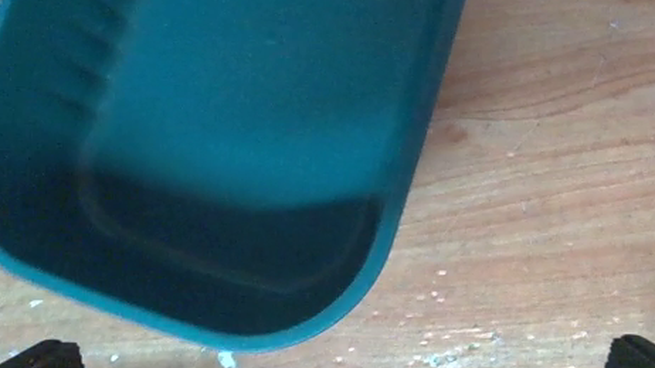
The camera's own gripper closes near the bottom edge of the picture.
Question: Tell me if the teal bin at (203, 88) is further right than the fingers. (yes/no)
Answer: no

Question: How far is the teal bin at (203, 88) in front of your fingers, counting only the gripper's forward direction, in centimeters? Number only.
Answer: 17.2

